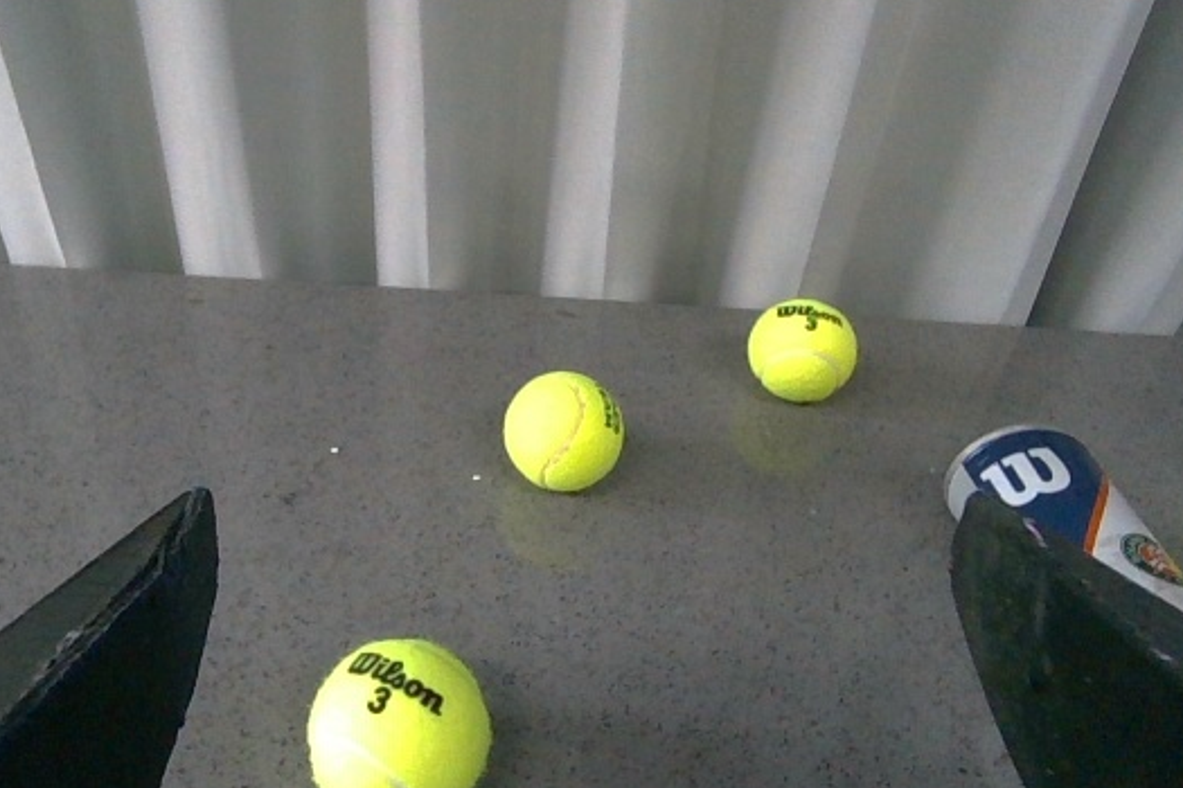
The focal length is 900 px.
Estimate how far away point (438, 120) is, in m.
0.63
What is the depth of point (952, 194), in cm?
66.5
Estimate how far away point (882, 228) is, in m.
0.68
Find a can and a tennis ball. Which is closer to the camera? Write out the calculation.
Can: pixel (1039, 471), depth: about 38.2 cm
Tennis ball: pixel (397, 732), depth: about 31.1 cm
Compare the depths: 31.1 < 38.2
Answer: tennis ball
